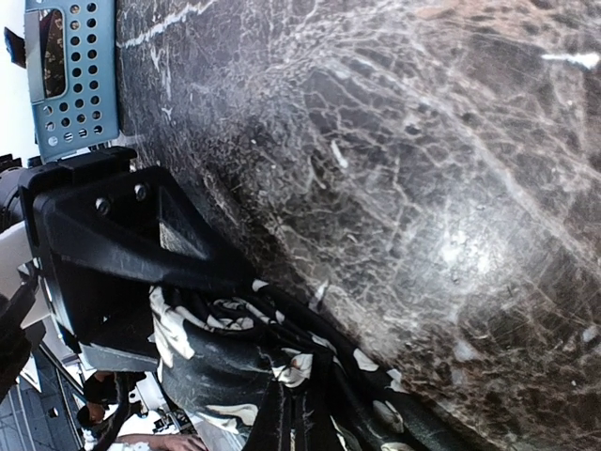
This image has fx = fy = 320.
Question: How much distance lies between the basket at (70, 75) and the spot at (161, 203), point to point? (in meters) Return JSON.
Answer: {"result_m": 0.20}

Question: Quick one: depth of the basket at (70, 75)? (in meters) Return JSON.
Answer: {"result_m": 0.22}

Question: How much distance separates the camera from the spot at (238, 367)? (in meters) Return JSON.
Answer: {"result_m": 0.09}

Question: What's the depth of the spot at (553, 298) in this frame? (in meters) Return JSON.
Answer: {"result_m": 0.04}

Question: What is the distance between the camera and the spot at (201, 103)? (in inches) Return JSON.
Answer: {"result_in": 5}

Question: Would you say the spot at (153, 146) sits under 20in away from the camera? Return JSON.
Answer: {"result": true}

